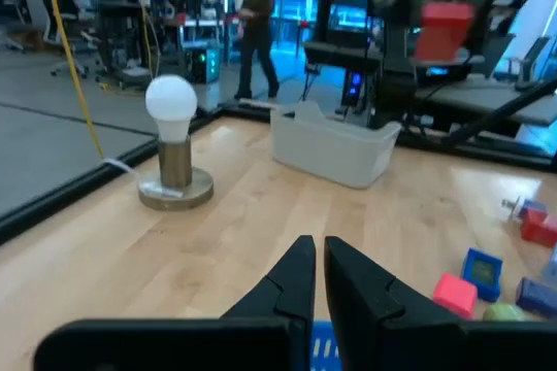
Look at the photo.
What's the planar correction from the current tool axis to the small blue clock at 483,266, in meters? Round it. To center the small blue clock at 483,266 on the tool axis, the gripper moves 0.20 m right and 0.15 m down.
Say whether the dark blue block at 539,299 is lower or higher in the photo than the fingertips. In the photo, the dark blue block at 539,299 appears lower than the fingertips.
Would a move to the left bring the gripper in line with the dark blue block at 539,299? no
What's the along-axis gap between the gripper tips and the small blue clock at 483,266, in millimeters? 214 mm more.
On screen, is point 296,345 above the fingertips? No.
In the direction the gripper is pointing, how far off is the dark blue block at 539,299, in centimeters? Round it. Something like 16 cm.
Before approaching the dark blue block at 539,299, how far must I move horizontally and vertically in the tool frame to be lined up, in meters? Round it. The sideways and vertical offset from the gripper's axis to the dark blue block at 539,299 is 0.23 m right and 0.15 m down.
